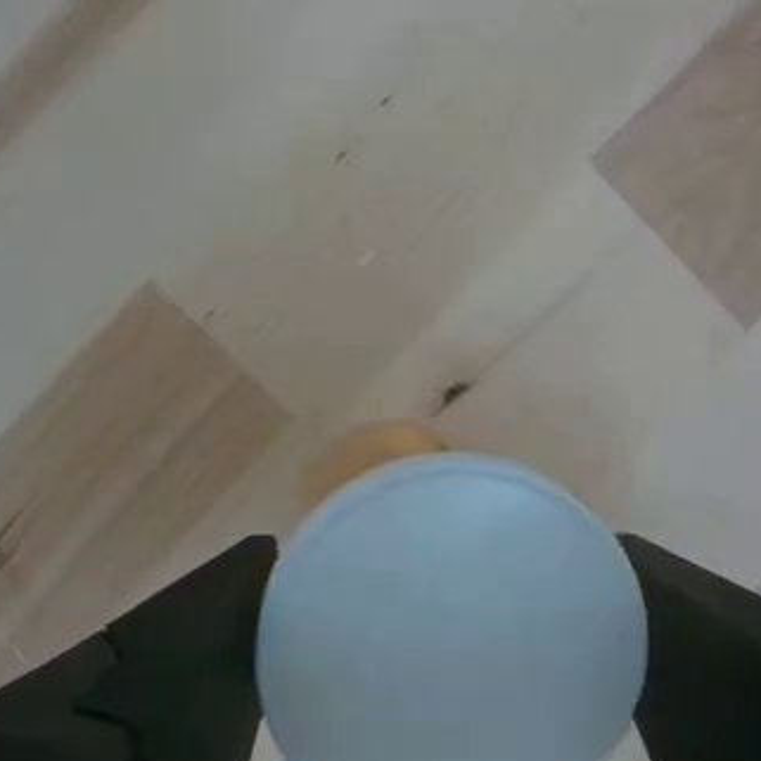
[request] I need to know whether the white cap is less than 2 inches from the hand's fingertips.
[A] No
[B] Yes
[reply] B
